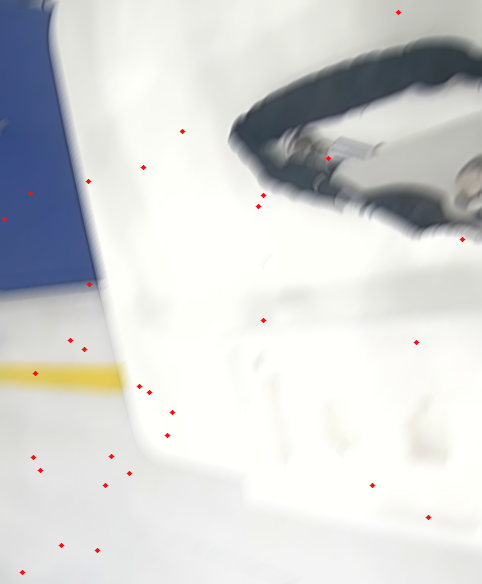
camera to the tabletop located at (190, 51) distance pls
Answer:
58.8 centimetres
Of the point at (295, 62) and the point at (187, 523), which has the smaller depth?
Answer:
the point at (295, 62)
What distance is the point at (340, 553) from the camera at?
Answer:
127.2 centimetres
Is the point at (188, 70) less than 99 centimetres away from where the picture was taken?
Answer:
yes
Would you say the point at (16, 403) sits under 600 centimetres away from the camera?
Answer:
yes
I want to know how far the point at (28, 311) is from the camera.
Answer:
240.4 centimetres
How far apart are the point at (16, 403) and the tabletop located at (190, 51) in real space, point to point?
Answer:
254.5 centimetres
